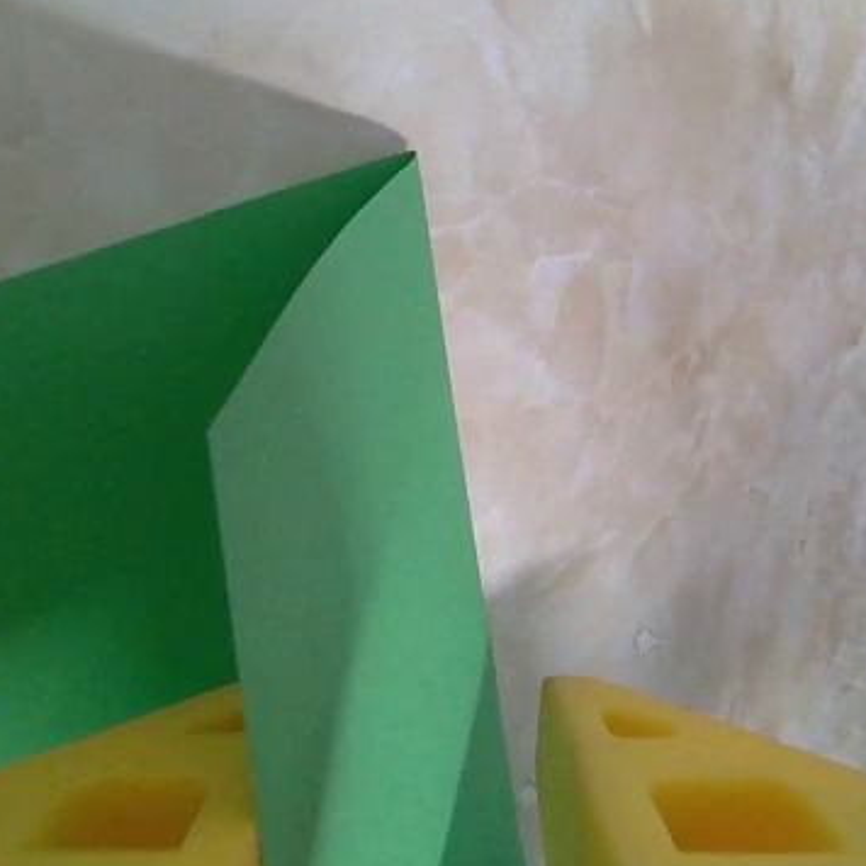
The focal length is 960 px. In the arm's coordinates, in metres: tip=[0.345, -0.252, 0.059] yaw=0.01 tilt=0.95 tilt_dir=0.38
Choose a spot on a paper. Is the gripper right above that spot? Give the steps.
Paper: pixel (3, 497)
Going straight down, the gripper lands at: (158, 614)
Offset right in the picture ~ -0.019 m
Offset up in the picture ~ 0.019 m
Picture right, in the arm's axes = (cos(yaw), sin(yaw)) = (cos(0.01), sin(0.01)) = (1.000, 0.010)
Picture up, in the arm's axes = (-sin(yaw), cos(yaw)) = (-0.010, 1.000)
Move = offset right * picture right + offset up * picture up = -0.019 * (1.000, 0.010) + 0.019 * (-0.010, 1.000) = (-0.019, 0.019) m
New position = tip + move = (0.345, -0.252) + (-0.019, 0.019) = (0.326, -0.233) m
Distance to move = sqrt((-0.019)**2 + 0.019**2) = 0.027 m
Lined up (within 0.02 m)? 0.027 >= 0.02, so no
